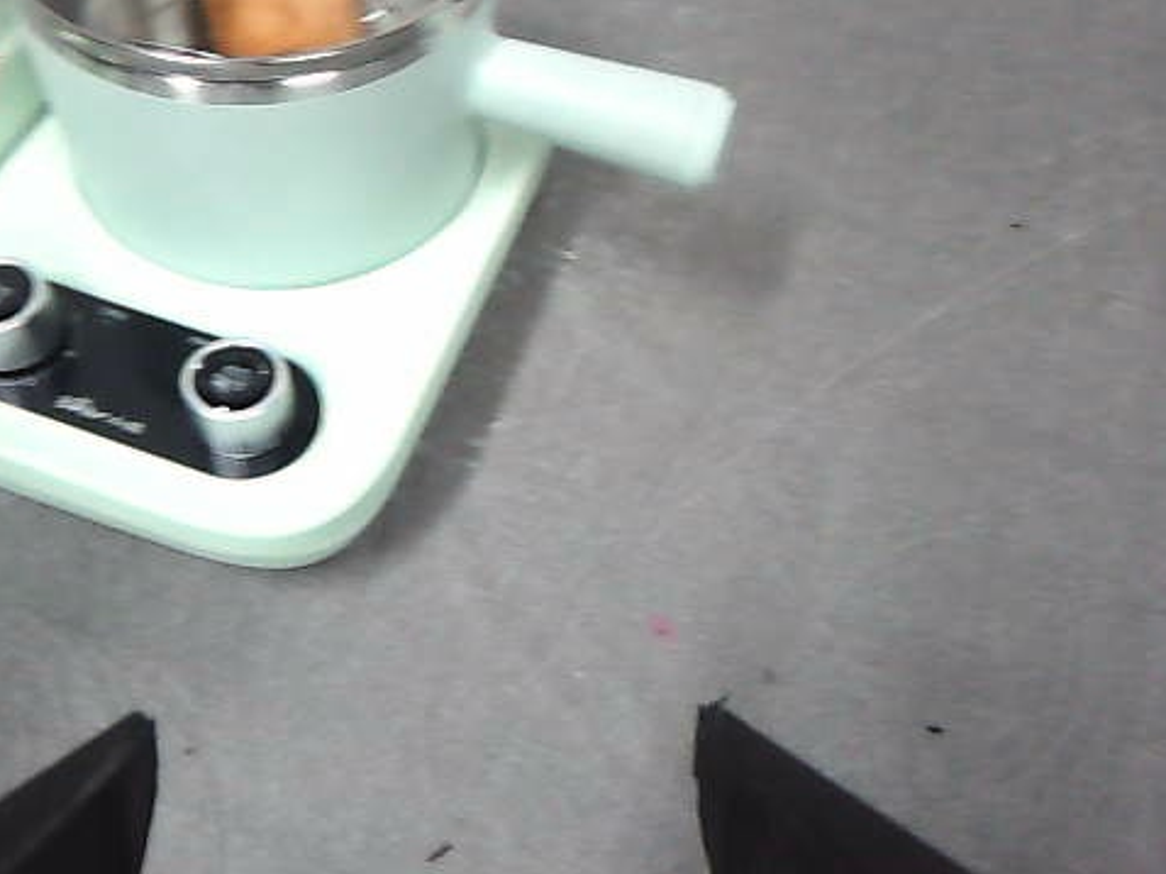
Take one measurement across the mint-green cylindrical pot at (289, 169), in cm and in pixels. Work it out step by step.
True size ≈ 21.2 cm
Opposite edges: (47, 93), (725, 93)
Size in pixels = 725 − 47 = 678 px
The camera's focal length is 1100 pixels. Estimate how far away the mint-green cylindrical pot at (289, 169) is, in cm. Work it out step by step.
Depth = focal length × true size / size in pixels = 1100 × 21.2 / 678 = 34.4 cm
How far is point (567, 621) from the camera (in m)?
0.38
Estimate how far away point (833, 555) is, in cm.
39.0
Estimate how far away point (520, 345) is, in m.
0.44
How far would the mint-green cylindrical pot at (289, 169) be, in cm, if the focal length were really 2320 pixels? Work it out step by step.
Depth = focal length × true size / size in pixels = 2320 × 21.2 / 678 = 72.5 cm
